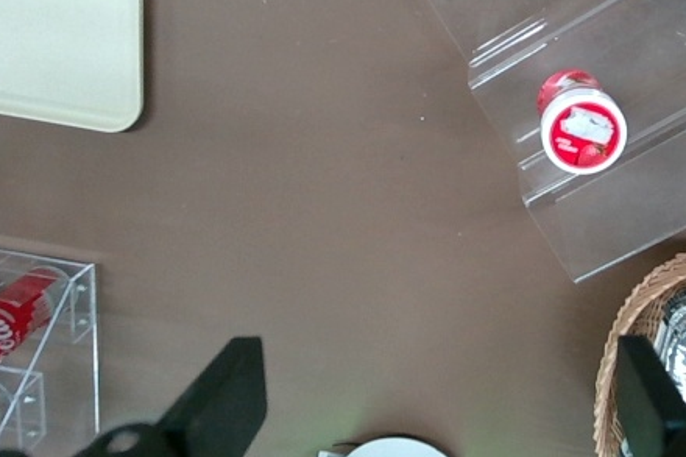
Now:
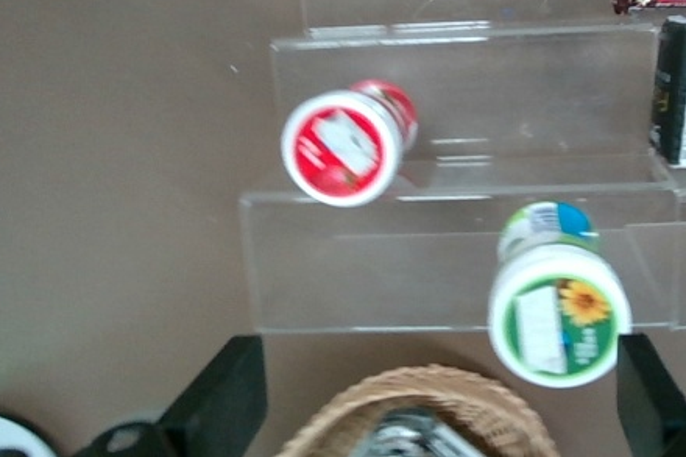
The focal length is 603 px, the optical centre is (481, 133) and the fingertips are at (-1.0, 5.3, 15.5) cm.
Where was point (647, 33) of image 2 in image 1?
out of view
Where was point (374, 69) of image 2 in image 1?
[551, 64]
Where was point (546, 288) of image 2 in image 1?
out of view
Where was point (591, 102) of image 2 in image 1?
out of view
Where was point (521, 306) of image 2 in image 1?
out of view
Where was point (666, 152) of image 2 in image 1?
out of view
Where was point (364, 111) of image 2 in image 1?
[588, 99]
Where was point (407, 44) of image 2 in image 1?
[568, 34]
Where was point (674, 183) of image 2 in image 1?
out of view
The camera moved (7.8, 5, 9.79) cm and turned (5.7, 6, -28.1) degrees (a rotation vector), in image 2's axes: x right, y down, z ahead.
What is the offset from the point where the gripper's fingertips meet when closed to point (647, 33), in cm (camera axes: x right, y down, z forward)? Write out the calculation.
Same point in image 1: out of view, so can't triangulate
Estimated depth ≈ 35.4 cm
Right of the camera = (x − centre x) × depth ÷ focal length = (647 − 481) × 35.4 ÷ 603 = 9.7 cm
Down from the camera = (y − centre y) × depth ÷ focal length = (33 − 133) × 35.4 ÷ 603 = -5.9 cm
From the fingertips = (right, down, depth) − fingertips = (9.7, -5.9, 35.4) − (-1.0, 5.3, 15.5) = (10.7, -11.2, 19.9) cm
Would the fingertips close on that exact spot? no
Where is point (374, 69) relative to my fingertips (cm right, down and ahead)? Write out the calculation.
Same point in image 1: (551, 64)
Lens distortion: small
Corrected for the turn = (551, 64) rotated by (-5.7, -6, 28.1) degrees = (499, 148)
Disparity in x = 499 − 374 = 125 px
Pixels from centre = 499 − 481 = 18 px
Depth = (focal length × move right − pixels from centre × move ahead) ÷ disparity = (603 × 7.8 − 18 × 9.79) ÷ 125 = (4703.4 − 176.22) ÷ 125 = 4527.18 ÷ 125 = 36.2 cm
Right of the camera = (x − centre x) × depth ÷ focal length = (374 − 481) × 36.2 ÷ 603 = -6.4 cm
Down from the camera = (y − centre y) × depth ÷ focal length = (69 − 133) × 36.2 ÷ 603 = -3.8 cm
From the fingertips = (right, down, depth) − fingertips = (-6.4, -3.8, 36.2) − (-1.0, 5.3, 15.5) = (-5.4, -9.1, 20.7) cm
Would the fingertips close on that exact spot? no
